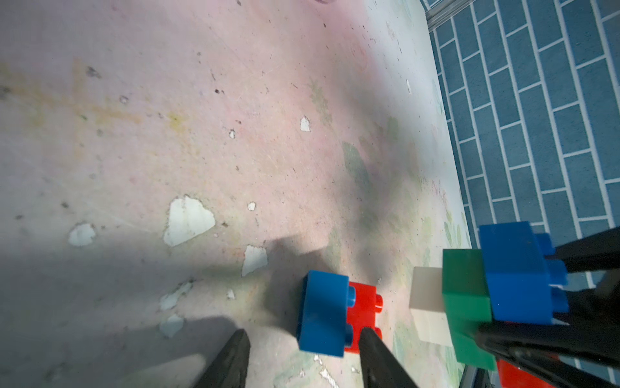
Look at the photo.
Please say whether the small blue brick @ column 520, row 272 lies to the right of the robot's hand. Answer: Yes.
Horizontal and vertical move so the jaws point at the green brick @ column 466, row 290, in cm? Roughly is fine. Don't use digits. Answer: Right by eight centimetres, then up by one centimetre.
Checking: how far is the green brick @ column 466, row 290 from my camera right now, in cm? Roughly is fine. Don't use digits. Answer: Eleven centimetres.
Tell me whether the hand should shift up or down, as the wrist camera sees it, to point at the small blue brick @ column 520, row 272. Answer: Up.
